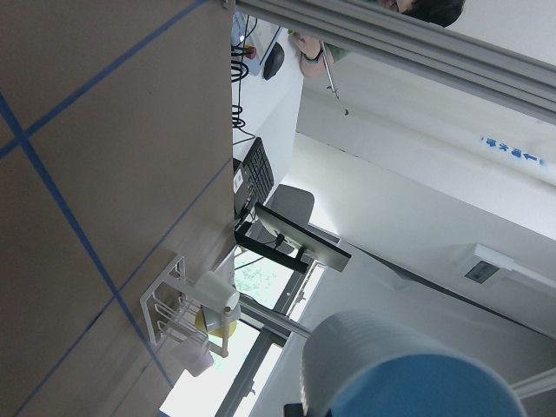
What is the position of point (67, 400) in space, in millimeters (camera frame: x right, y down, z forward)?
(-373, 335, 711)

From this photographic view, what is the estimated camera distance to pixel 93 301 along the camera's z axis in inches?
25.76

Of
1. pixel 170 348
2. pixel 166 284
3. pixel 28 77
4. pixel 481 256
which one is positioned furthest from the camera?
pixel 481 256

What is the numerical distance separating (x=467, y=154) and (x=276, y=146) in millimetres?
1493

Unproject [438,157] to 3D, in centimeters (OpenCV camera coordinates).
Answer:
(99.4, -33.0, 251.1)

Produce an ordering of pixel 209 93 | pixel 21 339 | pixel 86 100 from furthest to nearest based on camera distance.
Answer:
pixel 209 93 → pixel 21 339 → pixel 86 100

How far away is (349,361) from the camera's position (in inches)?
7.57

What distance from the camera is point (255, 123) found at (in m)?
1.284

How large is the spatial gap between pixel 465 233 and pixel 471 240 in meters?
0.069

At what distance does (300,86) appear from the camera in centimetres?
154.3

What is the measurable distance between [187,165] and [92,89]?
30.0cm

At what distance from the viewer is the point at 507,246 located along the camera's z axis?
2439mm

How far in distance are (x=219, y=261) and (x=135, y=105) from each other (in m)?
0.729

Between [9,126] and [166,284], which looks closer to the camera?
[9,126]

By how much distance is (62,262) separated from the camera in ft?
1.775

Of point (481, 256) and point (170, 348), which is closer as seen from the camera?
point (170, 348)

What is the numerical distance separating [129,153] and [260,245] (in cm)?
86.5

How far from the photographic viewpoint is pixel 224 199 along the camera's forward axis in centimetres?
101.0

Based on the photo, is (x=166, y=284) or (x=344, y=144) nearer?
(x=166, y=284)

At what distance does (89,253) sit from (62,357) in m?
0.191

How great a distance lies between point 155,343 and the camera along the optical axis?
991 millimetres

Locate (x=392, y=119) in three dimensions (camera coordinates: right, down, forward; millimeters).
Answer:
(730, -586, 2592)

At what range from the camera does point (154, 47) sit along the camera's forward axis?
525 millimetres
